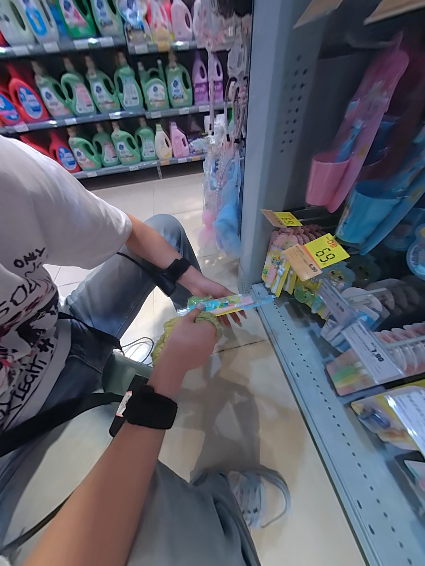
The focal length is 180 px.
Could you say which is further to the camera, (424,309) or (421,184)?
(424,309)

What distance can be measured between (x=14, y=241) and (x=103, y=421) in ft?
0.941

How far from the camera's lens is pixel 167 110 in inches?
64.89

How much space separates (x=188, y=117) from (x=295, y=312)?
2150 mm

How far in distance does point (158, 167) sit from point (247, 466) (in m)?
2.337

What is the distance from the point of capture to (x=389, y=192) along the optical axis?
0.851ft

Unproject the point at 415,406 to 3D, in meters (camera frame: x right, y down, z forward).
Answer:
(0.234, 0.142, 0.207)

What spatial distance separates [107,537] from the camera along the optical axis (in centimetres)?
14.1

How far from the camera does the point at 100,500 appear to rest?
15.3 cm

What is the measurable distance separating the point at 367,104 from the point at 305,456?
32.52 inches

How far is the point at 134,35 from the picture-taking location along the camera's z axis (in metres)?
1.226

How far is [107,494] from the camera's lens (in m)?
0.155

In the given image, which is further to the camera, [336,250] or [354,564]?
[354,564]

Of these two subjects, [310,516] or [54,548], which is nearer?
[54,548]

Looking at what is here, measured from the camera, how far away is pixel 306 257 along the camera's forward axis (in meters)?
0.365

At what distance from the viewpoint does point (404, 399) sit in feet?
0.705

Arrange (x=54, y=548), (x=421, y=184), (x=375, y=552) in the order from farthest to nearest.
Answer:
(x=375, y=552), (x=421, y=184), (x=54, y=548)

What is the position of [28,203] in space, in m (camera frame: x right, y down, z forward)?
(-0.173, -0.074, 0.169)

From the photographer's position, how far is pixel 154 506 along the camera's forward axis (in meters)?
0.179

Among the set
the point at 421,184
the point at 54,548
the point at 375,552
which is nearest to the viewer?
the point at 54,548

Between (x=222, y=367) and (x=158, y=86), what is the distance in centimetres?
214.3

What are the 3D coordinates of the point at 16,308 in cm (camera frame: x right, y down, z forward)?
(-20.0, 2.6, 18.4)

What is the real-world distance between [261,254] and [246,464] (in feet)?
2.123
